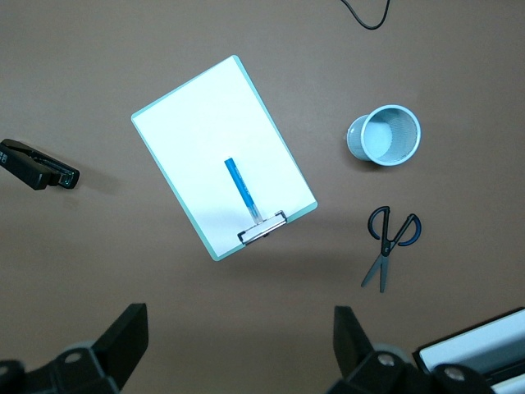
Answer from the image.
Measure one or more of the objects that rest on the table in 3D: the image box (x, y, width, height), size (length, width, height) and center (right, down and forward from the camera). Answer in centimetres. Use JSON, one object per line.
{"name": "light blue mesh cup", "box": [347, 104, 74, 62], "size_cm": [9.3, 9.0, 9.9], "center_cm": [19.1, -9.7, 51.9]}

